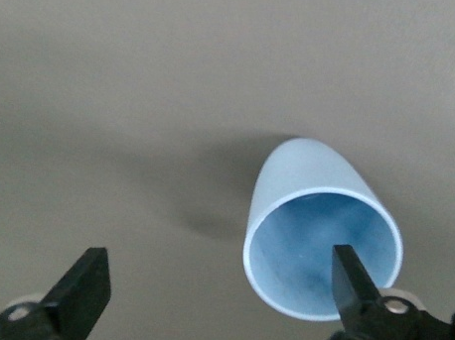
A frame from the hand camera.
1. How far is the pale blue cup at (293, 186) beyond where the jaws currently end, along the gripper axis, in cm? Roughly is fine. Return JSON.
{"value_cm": 3}
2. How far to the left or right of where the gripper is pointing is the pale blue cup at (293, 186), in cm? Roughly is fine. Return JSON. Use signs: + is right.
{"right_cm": 3}
